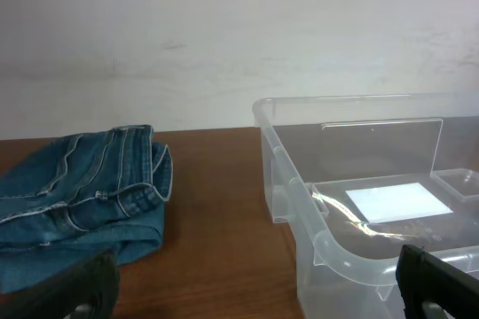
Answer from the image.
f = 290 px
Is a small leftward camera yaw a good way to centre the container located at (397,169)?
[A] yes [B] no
B
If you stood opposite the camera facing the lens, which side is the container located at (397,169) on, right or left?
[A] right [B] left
B
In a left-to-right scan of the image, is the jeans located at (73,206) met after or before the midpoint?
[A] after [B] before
B
